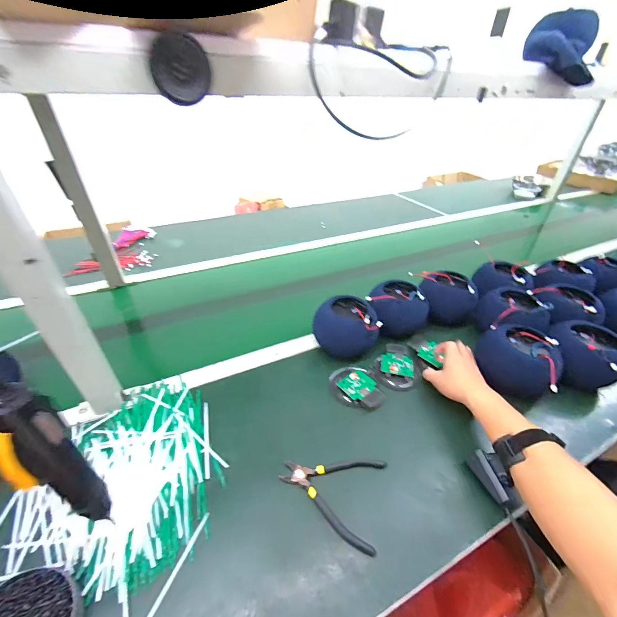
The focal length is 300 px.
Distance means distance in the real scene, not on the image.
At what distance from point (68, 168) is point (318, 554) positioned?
850mm

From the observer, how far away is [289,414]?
21.23 inches

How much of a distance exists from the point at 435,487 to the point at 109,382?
55.3 cm

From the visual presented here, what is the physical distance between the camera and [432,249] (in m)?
1.00

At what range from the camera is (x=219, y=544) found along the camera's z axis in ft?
1.24

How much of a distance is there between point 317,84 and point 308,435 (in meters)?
0.53

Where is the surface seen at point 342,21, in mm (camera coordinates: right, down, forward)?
(46, -389, 409)

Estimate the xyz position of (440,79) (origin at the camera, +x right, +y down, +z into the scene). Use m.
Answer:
(0.202, -0.351, 0.462)

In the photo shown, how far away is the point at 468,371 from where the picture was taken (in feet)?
1.62

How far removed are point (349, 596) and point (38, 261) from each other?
52.6cm

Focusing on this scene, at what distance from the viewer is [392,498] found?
0.48 meters

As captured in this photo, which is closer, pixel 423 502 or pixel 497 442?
pixel 497 442

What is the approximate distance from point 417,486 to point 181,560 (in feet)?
1.14

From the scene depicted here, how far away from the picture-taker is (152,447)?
17.94 inches

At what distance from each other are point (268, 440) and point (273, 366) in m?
0.15

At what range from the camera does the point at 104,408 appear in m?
0.49

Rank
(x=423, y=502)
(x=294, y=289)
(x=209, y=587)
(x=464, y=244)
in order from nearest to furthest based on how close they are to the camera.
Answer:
(x=209, y=587) < (x=423, y=502) < (x=464, y=244) < (x=294, y=289)

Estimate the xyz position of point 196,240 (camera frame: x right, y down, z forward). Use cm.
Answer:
(-41.2, -25.1, 111.4)

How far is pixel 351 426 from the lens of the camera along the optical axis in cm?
53.5

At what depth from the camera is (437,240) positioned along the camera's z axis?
988 millimetres

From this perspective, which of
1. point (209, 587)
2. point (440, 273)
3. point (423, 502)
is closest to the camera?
point (209, 587)

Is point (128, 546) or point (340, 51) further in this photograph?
point (340, 51)

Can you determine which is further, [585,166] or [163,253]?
[585,166]
